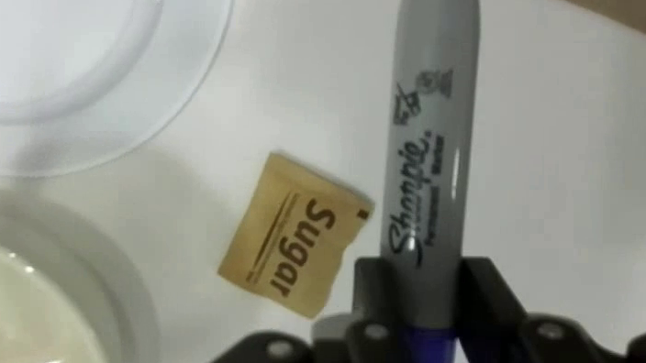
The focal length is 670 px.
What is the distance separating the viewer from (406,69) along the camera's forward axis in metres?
0.159

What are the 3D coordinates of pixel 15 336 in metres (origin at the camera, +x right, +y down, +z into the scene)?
(-0.140, 0.070, 0.297)

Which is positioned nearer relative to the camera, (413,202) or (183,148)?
(413,202)

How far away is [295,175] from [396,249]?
0.116 meters

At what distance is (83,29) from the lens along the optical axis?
0.259 m

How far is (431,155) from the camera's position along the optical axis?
6.20 inches

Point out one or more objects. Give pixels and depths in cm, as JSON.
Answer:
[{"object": "slim gray-and-purple marker", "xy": [429, 106], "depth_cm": 15.6}]

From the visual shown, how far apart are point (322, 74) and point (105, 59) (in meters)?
0.084

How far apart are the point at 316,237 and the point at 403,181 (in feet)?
0.413

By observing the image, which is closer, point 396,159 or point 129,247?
point 396,159

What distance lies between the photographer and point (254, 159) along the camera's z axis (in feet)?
0.904

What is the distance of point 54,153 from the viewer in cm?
27.7

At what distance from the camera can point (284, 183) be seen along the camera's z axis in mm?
275

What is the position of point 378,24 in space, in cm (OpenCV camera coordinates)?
(2.0, -5.8, 25.7)

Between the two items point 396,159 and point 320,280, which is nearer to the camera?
point 396,159

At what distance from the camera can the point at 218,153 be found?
10.84 inches

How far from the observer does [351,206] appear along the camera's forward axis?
10.92 inches

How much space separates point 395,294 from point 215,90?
14.7 cm
